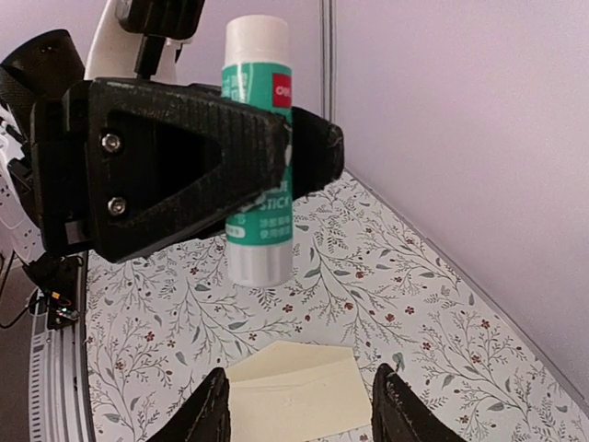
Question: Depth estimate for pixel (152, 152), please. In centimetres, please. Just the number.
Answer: 9.5

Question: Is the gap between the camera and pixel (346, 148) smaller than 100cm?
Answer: yes

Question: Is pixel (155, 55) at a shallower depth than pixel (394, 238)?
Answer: yes

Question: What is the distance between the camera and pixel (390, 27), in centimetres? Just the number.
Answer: 53.4

